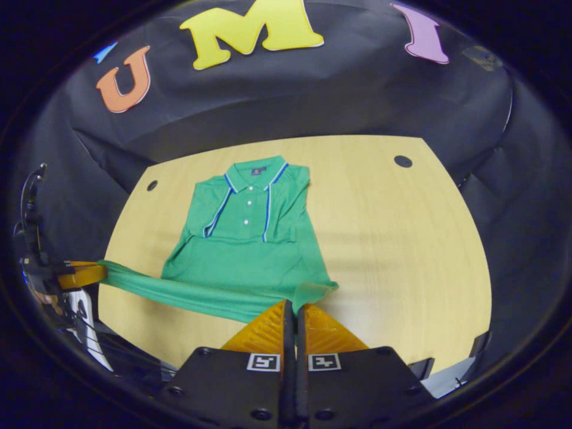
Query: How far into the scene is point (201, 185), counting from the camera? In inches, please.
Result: That's 20.5 inches.
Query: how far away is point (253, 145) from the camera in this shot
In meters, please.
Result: That's 0.606 meters.
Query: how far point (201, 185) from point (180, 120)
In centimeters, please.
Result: Close to 28.5 centimeters.
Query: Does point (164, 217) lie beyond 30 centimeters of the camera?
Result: Yes
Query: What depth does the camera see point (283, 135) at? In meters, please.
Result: About 0.580 meters.
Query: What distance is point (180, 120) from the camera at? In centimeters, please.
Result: Close to 49.6 centimeters.
